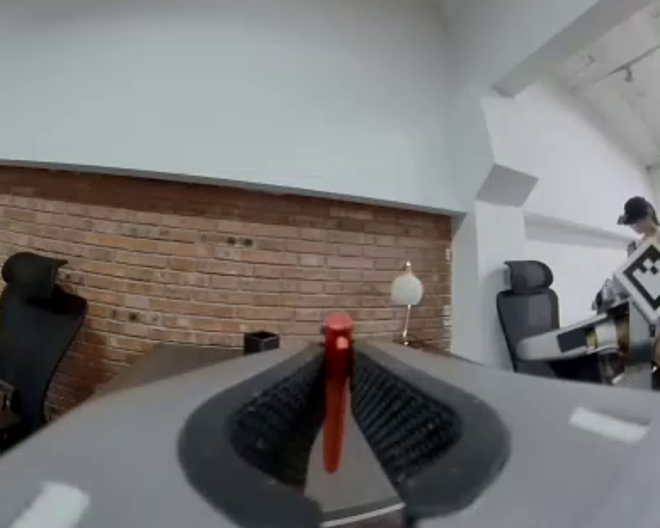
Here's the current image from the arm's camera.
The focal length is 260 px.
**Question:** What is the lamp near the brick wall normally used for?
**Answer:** It is normally used to give light.

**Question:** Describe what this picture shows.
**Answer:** A gripper with dark, textured fingers has a slim red object between them, in a room with a brick and white wall, black office chairs, a lamp and a person in a cap off to the right.

**Question:** The point at pixel (335, 389) to the spot at pixel (342, 275), how far, in inches?
**Answer:** 41.0 in.

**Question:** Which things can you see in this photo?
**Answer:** I can see a red stick-shaped object between dark gripper fingers, a grey surface, black office chairs, a lamp, a small black box-like object, a brick wall, a person in a dark cap and part of some robotic equipment with a black-and-white marker tag.

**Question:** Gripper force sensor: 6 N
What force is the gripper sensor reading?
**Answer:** The gripper force sensor reads 6 N.

**Question:** Looking at this photo, what's the depth of the point at pixel (335, 389), in inches?
**Answer:** 4.7 in.

